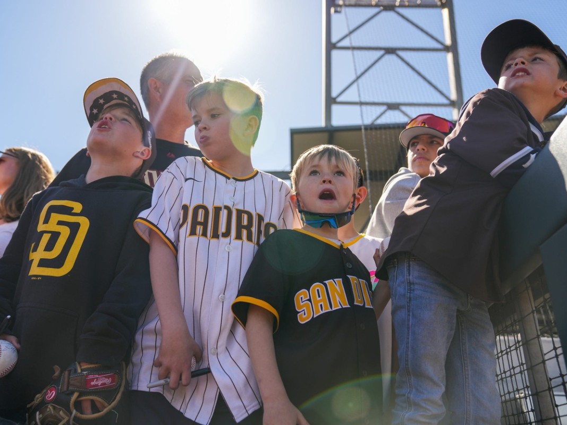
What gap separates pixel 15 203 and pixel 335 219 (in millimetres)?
1988

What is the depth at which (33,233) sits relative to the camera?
1801mm

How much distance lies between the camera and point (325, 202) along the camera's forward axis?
5.91 ft

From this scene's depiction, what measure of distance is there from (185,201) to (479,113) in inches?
37.5

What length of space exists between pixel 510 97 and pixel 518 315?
635mm

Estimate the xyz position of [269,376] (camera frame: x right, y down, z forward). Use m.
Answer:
(-0.04, 0.44, 1.41)

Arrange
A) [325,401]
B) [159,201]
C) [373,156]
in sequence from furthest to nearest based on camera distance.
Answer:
[373,156] → [159,201] → [325,401]

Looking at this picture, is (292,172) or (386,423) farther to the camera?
(292,172)

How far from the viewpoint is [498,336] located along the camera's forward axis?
5.67 feet

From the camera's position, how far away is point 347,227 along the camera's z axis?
217 cm

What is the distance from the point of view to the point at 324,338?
59.1 inches

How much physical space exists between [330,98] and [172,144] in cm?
645

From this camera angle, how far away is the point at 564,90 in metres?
1.81

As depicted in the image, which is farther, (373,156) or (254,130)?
(373,156)

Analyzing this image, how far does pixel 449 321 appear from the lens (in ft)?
4.83

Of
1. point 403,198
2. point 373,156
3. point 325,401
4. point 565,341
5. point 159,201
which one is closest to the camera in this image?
point 565,341

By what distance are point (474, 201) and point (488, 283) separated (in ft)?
0.71

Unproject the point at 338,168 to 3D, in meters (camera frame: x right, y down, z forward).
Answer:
(0.19, -0.16, 1.86)

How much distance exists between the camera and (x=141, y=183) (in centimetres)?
200

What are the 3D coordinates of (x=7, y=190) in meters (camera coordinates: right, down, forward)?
(-1.56, -0.12, 2.95)

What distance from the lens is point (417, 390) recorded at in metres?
1.40

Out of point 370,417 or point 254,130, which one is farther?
point 254,130

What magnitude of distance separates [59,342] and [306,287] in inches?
29.8
